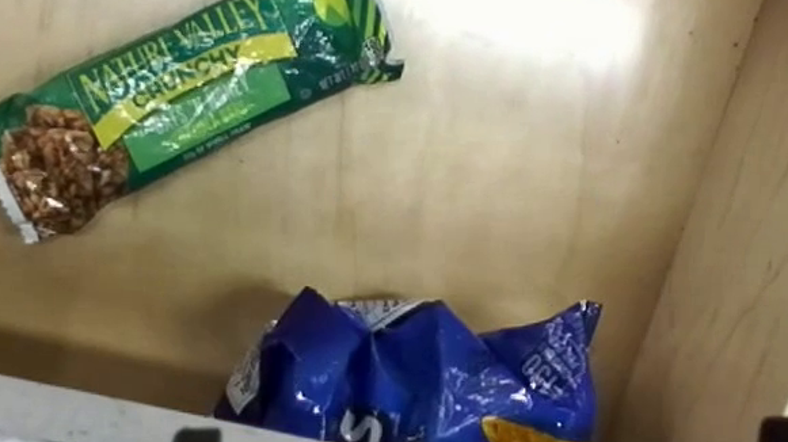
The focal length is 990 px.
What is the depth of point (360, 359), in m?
0.311
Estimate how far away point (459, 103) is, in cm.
33.8
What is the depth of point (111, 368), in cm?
35.1
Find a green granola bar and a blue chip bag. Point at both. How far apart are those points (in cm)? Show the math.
Green granola bar: at (193, 83), depth ~ 31.0 cm
Blue chip bag: at (430, 389), depth ~ 30.7 cm
Gap across the image ~ 12.1 cm
Depth gap = 31.0 - 30.7 = 0.3 cm
Straight-line distance = sqrt(gap across the image**2 + depth gap**2) = sqrt(12.1**2 + 0.3**2) = 12.1 cm
